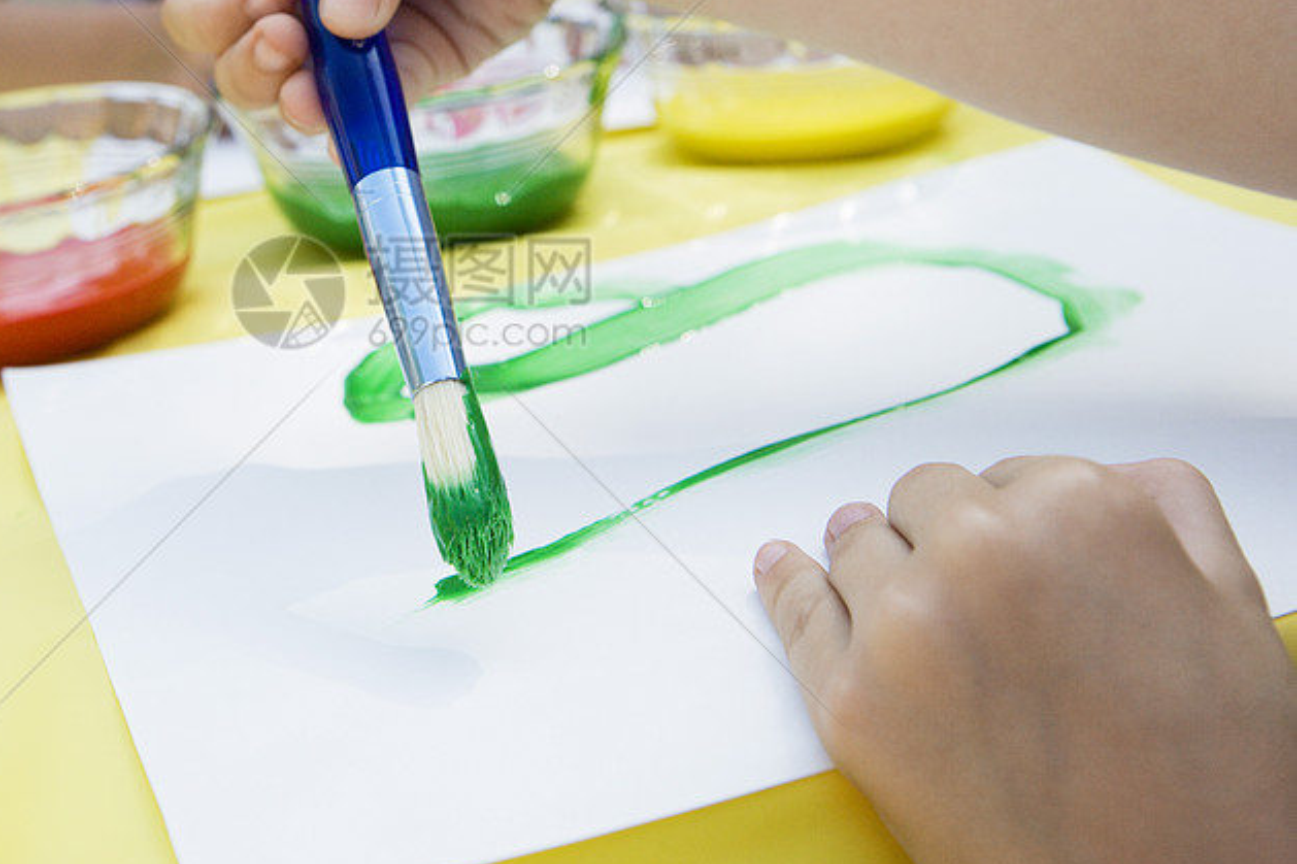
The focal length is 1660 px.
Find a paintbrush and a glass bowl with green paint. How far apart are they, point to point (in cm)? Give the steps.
Paintbrush: at (392, 215), depth ~ 37.4 cm
Glass bowl with green paint: at (475, 135), depth ~ 48.5 cm
Difference in the image plane ~ 3.7 cm
Depth difference = 48.5 - 37.4 = 11.1 cm
Total distance = sqrt(difference in the image plane**2 + depth difference**2) = sqrt(3.7**2 + 11.1**2) = 11.7 cm
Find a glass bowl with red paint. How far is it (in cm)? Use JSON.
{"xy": [3, 223], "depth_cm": 44.9}
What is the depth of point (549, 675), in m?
0.314
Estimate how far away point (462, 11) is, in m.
0.478
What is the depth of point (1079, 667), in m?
0.289
